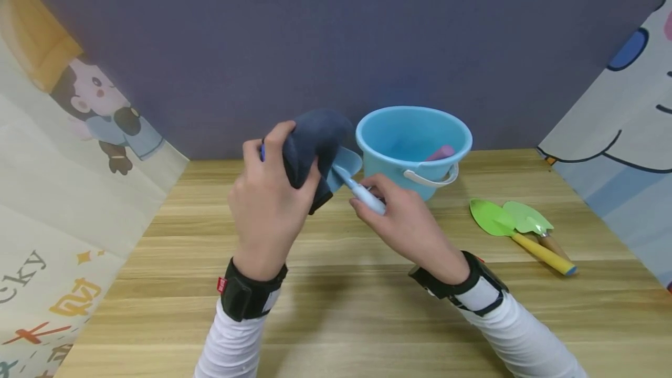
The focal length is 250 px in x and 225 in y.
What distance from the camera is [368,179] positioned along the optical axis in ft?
1.02

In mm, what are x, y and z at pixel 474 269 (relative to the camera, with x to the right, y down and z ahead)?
(151, 95, 262)

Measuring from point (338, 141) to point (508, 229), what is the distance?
1.477 ft

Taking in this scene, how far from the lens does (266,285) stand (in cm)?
25.2

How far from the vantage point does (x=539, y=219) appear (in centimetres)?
51.2

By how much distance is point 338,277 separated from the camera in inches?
18.23

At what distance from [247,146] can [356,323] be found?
0.36 metres

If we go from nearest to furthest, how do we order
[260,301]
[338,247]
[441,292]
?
[260,301]
[441,292]
[338,247]

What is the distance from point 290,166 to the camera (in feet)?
0.81

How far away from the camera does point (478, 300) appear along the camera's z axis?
0.854ft

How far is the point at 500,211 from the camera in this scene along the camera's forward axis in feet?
1.75

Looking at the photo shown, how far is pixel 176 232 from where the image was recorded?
0.54m

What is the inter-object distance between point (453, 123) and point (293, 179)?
0.36 metres

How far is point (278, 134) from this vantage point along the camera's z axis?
233 millimetres

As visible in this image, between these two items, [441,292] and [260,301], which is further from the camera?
[441,292]

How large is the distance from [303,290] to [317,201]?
0.25 meters

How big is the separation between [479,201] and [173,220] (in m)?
0.70

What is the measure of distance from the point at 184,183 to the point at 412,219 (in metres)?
0.62

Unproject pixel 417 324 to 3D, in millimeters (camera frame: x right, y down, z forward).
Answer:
(136, 243, 396)

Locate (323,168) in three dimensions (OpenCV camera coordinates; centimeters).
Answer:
(-1.2, -2.8, 29.6)

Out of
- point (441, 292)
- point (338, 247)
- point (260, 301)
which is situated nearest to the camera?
point (260, 301)

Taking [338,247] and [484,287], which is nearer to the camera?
[484,287]
